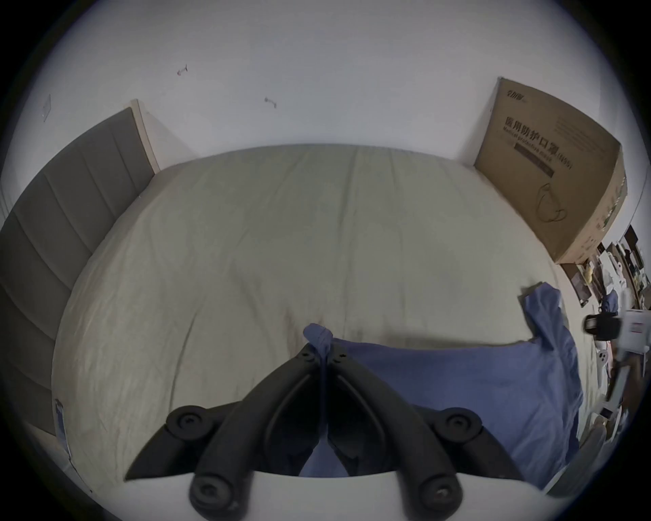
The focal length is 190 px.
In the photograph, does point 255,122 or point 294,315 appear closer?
point 294,315

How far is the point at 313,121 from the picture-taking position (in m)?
0.584

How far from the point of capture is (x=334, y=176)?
44.9cm

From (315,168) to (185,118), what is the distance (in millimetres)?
612

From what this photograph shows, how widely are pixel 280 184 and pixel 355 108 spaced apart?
0.439 m

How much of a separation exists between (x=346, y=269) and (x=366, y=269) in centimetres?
2.9

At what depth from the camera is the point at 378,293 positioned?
252 millimetres

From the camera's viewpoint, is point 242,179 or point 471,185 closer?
point 242,179

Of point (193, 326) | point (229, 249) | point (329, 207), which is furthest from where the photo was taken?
point (329, 207)

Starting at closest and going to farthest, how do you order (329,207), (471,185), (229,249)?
(229,249)
(329,207)
(471,185)

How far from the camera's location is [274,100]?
0.508m

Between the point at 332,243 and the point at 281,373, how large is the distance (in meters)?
0.246

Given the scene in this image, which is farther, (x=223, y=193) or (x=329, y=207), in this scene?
(x=223, y=193)

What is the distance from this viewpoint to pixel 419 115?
0.546m

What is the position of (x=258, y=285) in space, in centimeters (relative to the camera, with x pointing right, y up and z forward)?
(-9.3, -3.3, 25.6)

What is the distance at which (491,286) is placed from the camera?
0.855 feet

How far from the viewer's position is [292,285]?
0.847 feet

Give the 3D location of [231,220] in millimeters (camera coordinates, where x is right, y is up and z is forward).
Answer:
(-184, 79, 342)

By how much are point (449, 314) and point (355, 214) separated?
0.783ft

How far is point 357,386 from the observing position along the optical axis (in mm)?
66

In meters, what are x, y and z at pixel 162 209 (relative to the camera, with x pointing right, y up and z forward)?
(-0.436, 0.138, 0.383)

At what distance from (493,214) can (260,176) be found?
662mm

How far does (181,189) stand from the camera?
0.444 meters
